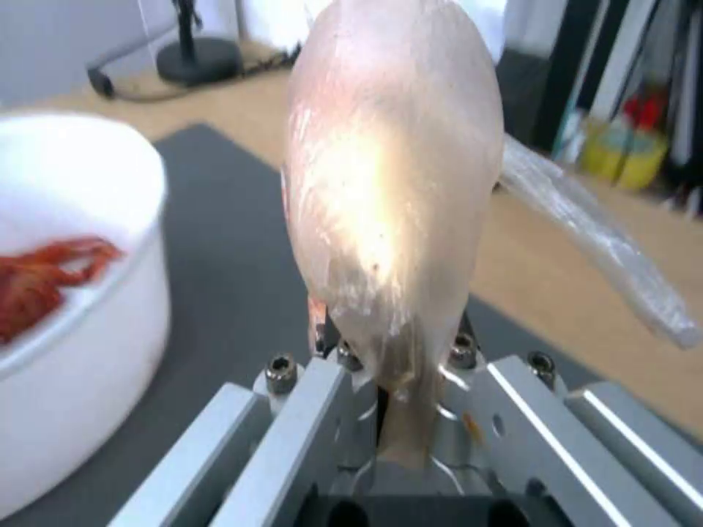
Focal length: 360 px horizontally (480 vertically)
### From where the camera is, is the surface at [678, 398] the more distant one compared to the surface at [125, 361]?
yes

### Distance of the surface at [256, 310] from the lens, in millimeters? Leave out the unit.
294

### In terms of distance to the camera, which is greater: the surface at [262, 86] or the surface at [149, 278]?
surface at [262, 86]

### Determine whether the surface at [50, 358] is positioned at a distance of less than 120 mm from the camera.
no

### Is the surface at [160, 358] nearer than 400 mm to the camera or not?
yes

